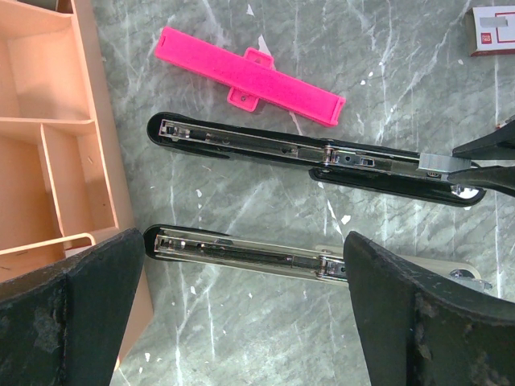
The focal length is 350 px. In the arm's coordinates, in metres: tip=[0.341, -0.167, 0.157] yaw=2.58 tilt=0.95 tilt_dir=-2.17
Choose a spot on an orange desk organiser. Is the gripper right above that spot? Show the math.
Orange desk organiser: pixel (26, 140)
Going straight down, the gripper lands at: (239, 225)
Gap right in the image ≈ -0.160 m
Gap up in the image ≈ 0.061 m
Image right, in the arm's axes = (cos(yaw), sin(yaw)) = (cos(2.58), sin(2.58)) = (-0.846, 0.533)
Image up, in the arm's axes = (-sin(yaw), cos(yaw)) = (-0.533, -0.846)
Move = gap right × image right + gap up × image up = -0.160 × (-0.846, 0.533) + 0.061 × (-0.533, -0.846) = (0.103, -0.137) m
Target = tip + move = (0.341, -0.167) + (0.103, -0.137) = (0.444, -0.304) m
Length of the move = √(0.103² + (-0.137)²) = 0.171 m
Lined up (within 0.02 m)? 0.171 ≥ 0.02, so no
